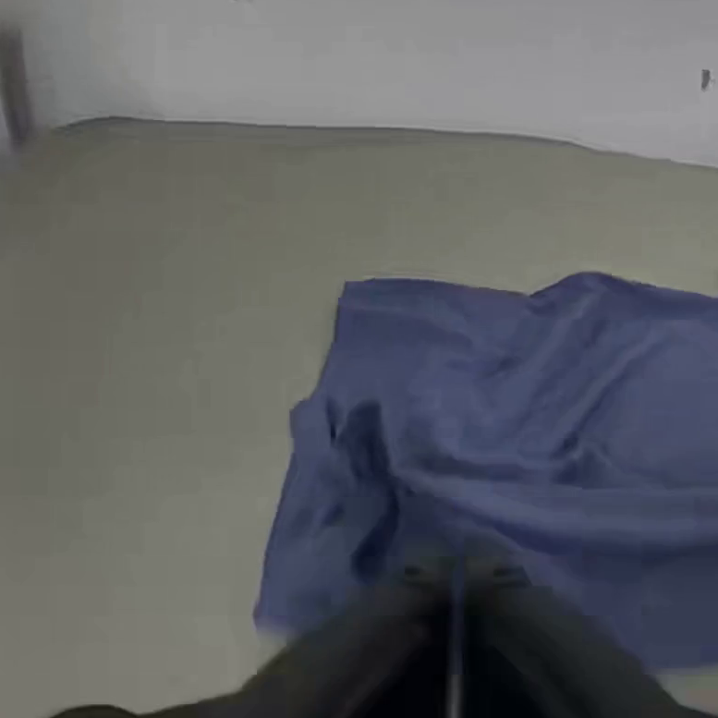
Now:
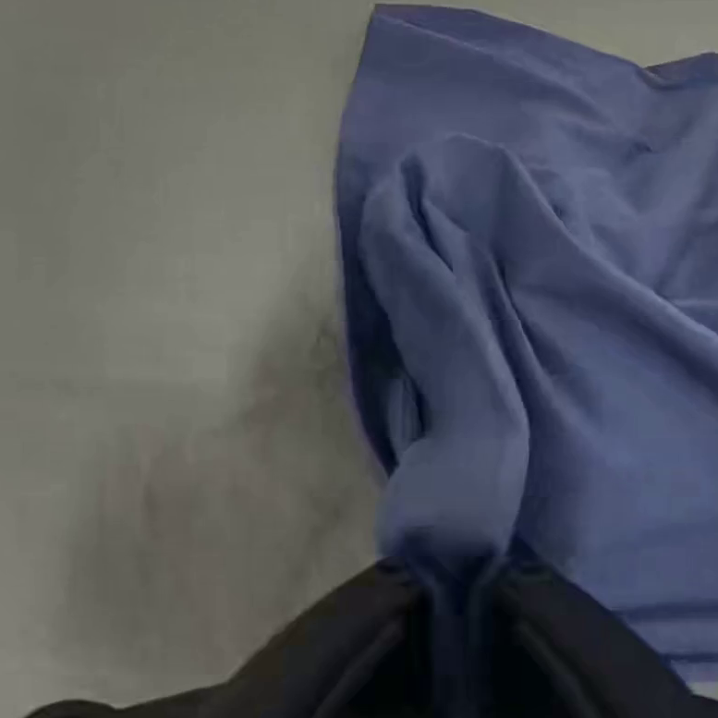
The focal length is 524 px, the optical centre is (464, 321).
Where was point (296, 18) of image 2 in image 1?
[303, 294]
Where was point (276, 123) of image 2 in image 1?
[295, 377]
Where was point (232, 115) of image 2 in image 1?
[270, 372]
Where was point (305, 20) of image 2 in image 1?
[309, 295]
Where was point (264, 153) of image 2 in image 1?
[290, 397]
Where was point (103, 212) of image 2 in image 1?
[204, 432]
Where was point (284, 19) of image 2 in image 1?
[295, 295]
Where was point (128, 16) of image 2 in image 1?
[194, 292]
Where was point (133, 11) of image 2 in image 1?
[196, 287]
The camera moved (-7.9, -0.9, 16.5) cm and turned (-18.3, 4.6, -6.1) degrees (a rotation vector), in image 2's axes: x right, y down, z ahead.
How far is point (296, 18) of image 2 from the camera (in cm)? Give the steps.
Same point in image 1: (303, 294)
Lens distortion: too large to triangulate
Estimated depth ≈ 27.7 cm
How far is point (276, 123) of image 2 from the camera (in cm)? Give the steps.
Same point in image 1: (295, 377)
Lens distortion: too large to triangulate
Estimated depth ≈ 21.3 cm
